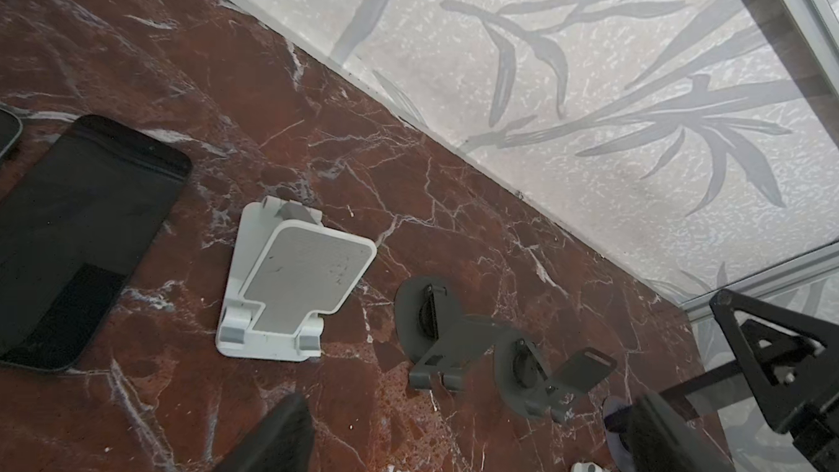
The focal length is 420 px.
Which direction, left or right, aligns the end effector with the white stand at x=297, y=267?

left

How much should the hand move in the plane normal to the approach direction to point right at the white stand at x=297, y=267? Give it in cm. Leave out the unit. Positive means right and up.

-10.5, -7.4

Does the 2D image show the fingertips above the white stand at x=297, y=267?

no

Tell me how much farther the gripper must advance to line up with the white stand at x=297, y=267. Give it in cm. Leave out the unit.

14.9

